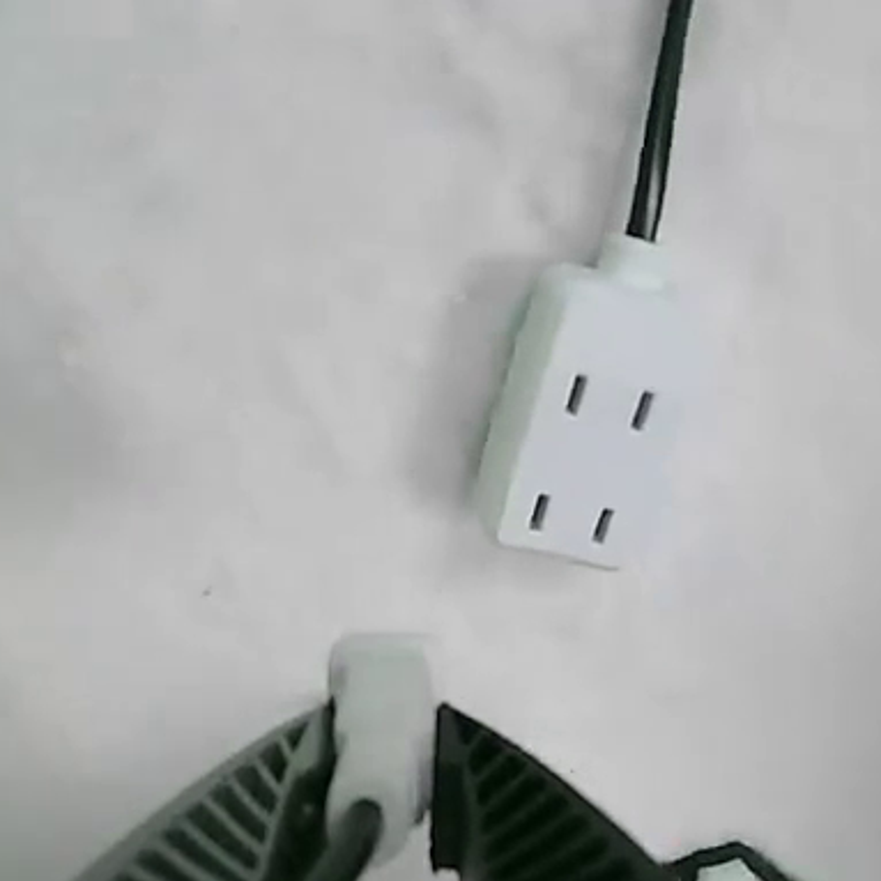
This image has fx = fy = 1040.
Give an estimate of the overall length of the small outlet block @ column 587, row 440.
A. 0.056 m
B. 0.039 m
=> A
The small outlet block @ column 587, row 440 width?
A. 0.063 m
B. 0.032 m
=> B
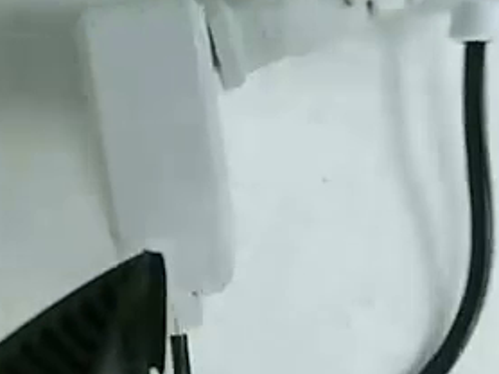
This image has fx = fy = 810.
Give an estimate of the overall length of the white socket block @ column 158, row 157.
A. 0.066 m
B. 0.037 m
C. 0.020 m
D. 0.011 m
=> A
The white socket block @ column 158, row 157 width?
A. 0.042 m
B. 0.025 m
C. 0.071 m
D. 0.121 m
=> B
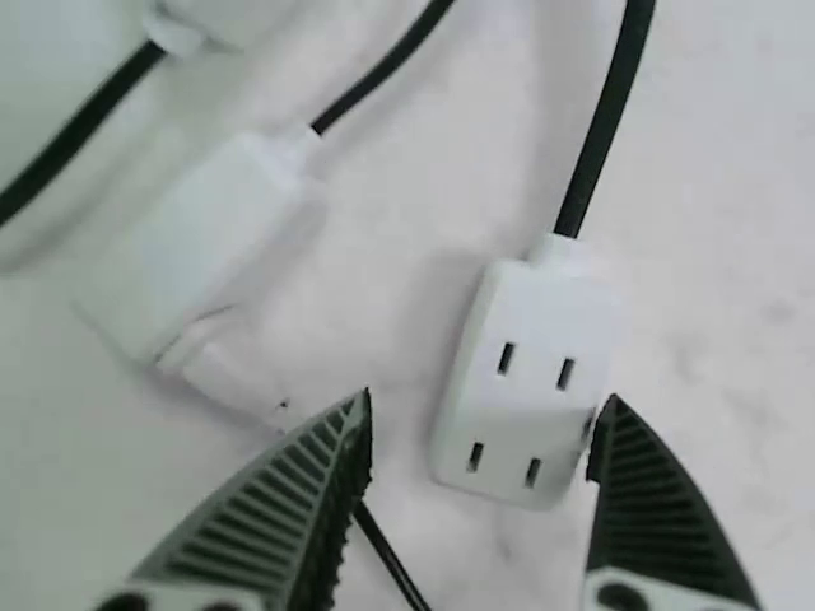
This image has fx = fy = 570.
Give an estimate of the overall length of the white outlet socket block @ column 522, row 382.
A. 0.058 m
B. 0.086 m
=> A
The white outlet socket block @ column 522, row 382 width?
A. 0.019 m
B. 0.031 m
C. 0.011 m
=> B
